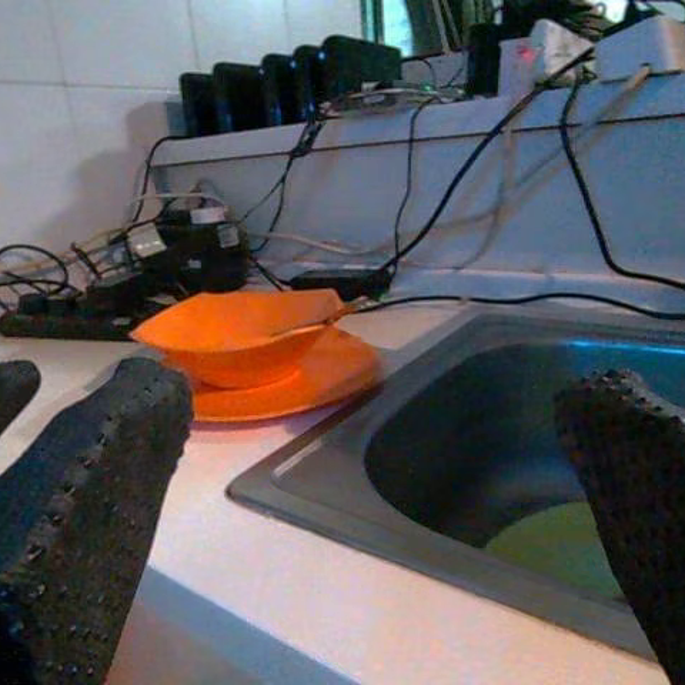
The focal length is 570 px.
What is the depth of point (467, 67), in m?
0.693
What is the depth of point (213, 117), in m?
0.957
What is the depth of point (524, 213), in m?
0.650
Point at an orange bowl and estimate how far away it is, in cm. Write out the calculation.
Location: (239, 348)
Edge pixels: (145, 343), (319, 337)
Size in the image = sqrt((319 - 145)^2 + (343 - 337)^2) = 174 px
Real size ≈ 14.9 cm
Depth = focal length * real size / size in the image = 570 * 14.9 / 174 = 48.8 cm
